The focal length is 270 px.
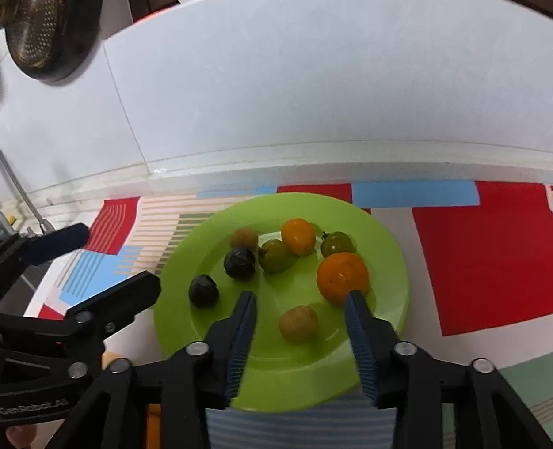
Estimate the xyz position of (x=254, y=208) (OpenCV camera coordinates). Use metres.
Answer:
(-0.024, -0.018, 0.294)

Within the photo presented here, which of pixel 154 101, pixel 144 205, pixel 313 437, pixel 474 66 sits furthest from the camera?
pixel 144 205

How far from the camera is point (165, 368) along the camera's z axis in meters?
0.075

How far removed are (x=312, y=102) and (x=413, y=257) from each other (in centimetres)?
18.6

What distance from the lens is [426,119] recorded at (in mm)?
249

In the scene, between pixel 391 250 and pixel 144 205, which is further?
pixel 144 205

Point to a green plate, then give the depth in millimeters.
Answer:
(278, 367), 174 millimeters

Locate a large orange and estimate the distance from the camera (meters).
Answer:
[341,276], 0.189 meters

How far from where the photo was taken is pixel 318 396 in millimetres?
145

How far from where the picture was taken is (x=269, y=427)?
0.149m

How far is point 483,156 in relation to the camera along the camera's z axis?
9.95 inches

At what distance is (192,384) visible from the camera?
2.52 inches

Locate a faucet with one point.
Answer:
[15, 180]

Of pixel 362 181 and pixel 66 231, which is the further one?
pixel 362 181

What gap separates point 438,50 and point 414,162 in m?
0.131

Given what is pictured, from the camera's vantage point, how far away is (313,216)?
0.896ft

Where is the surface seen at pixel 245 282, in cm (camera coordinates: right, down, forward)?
(-2.8, 5.2, 24.1)

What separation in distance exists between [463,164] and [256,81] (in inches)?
9.91

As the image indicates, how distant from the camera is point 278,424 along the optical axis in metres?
0.150

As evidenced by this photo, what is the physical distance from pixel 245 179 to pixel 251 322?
237mm

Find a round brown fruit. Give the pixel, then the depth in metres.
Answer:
(297, 322), 0.176 metres

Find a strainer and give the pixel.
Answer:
(45,9)
